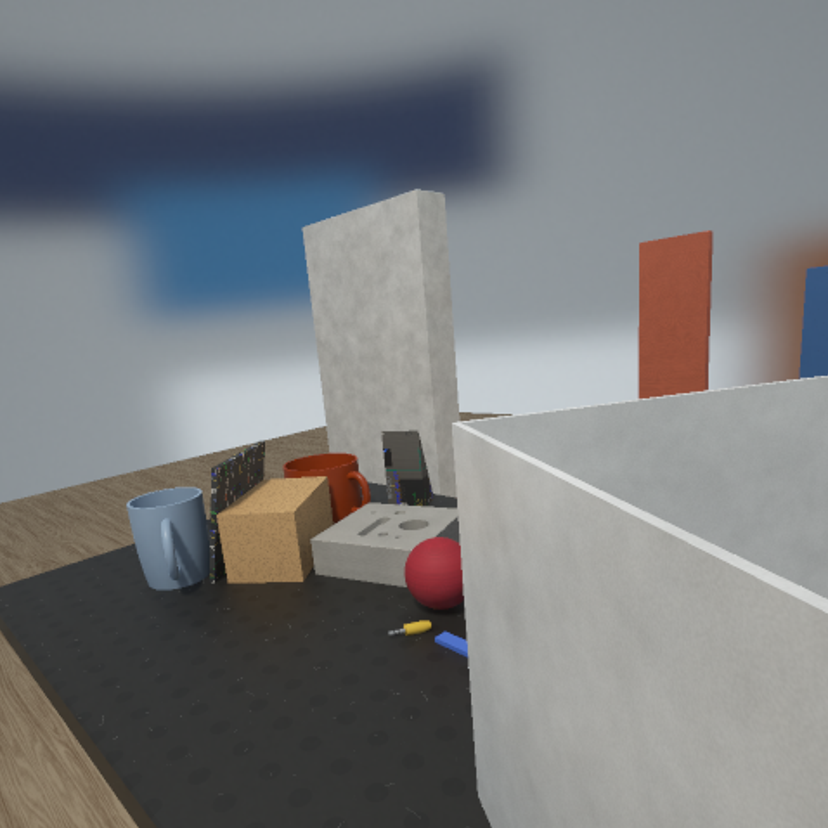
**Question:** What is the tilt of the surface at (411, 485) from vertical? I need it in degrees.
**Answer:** Approximately 0°

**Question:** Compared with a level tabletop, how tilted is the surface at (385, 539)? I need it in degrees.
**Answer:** Approximately 3°

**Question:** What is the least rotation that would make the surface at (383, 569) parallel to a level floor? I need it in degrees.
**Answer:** Approximately 90°

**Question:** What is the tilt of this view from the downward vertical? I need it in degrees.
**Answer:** Approximately 81°

